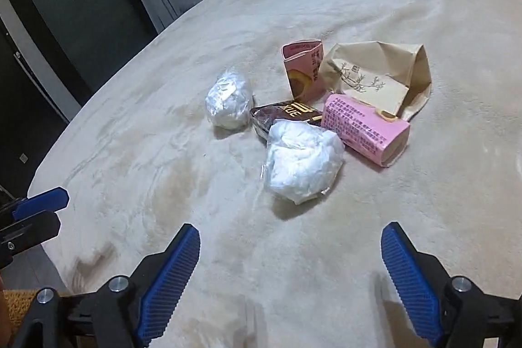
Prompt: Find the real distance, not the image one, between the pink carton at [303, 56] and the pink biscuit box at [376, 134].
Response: 10.3cm

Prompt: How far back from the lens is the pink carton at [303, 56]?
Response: 23.9cm

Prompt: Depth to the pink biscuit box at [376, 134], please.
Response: 18.4cm

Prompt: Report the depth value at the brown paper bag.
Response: 22.2cm

